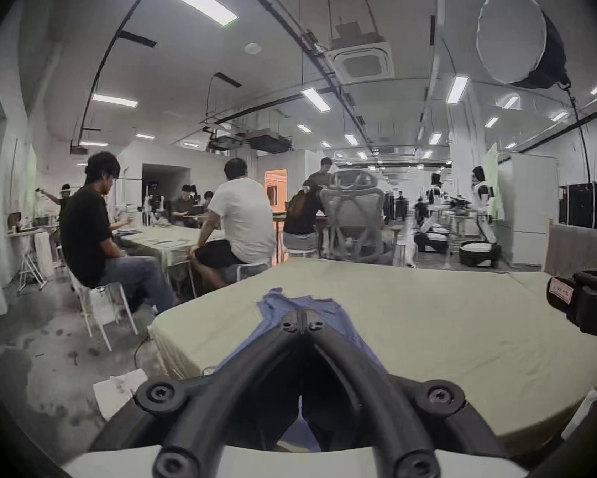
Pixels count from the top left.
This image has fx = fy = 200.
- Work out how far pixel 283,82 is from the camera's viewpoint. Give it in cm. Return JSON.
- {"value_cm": 512}
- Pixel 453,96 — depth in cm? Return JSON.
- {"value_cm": 284}
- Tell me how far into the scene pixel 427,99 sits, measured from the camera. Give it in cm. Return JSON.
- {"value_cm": 442}
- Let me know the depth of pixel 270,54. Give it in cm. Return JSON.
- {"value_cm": 384}
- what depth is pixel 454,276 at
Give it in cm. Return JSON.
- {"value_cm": 98}
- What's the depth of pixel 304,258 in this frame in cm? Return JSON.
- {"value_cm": 153}
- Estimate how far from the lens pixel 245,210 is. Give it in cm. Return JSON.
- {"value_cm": 145}
